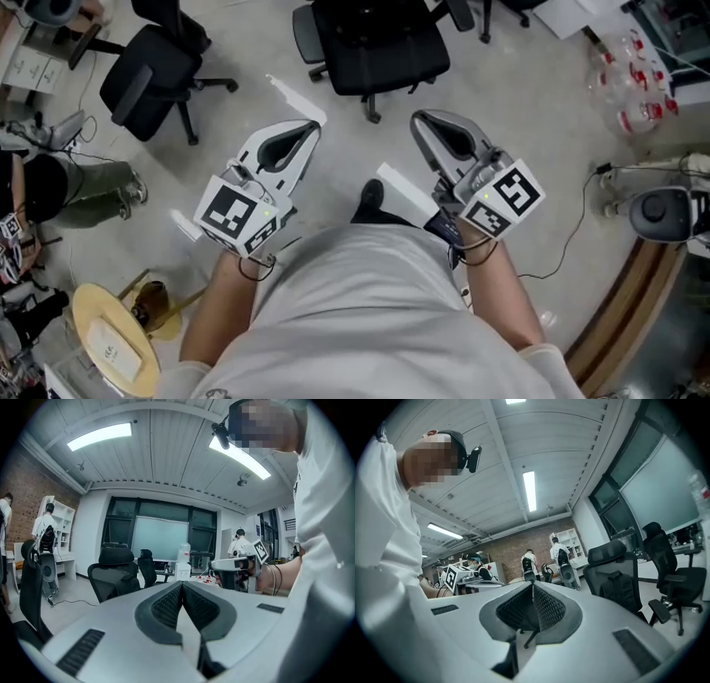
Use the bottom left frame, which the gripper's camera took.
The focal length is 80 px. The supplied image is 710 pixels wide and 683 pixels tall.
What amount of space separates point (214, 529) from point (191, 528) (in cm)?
84.8

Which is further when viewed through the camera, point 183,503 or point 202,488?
point 183,503

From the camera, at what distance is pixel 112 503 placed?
2197 mm

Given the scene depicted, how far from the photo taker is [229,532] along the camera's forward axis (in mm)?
2066

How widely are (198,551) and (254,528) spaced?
2.743 metres

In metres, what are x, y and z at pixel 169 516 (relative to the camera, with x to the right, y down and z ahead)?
(-0.313, -0.782, 2.626)

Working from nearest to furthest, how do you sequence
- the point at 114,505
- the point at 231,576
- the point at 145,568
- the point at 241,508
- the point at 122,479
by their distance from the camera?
the point at 231,576
the point at 145,568
the point at 122,479
the point at 114,505
the point at 241,508

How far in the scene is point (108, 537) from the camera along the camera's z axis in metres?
2.186

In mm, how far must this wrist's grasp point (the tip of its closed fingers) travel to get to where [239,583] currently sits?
210

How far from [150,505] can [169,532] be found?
1105 mm

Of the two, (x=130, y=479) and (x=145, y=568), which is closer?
(x=145, y=568)

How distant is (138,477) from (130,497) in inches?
27.99

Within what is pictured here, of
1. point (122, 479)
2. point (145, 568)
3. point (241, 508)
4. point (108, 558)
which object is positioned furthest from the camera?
point (241, 508)

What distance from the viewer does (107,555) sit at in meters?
0.595

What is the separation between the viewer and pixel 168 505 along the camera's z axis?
2.568m

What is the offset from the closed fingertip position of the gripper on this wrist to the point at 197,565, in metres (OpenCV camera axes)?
(0.630, 0.831, 2.671)

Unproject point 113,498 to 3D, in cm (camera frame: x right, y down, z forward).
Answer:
(-213.8, -140.0, 216.9)

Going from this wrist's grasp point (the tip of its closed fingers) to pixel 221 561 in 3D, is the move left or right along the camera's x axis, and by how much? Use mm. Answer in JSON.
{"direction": "right", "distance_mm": 98}

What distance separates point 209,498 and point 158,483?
5.096ft

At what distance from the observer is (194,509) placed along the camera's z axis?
2.710 meters

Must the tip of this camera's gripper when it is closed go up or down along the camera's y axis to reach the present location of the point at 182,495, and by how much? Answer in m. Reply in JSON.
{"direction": "up", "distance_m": 1.343}

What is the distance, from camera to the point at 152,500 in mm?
2441

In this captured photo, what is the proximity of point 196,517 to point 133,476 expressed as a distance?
2246 millimetres

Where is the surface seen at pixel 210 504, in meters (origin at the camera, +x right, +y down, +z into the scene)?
(1.002, -1.134, 2.433)

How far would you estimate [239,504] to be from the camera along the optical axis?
8.213 ft

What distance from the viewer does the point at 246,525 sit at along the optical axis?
2732mm

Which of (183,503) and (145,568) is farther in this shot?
(183,503)
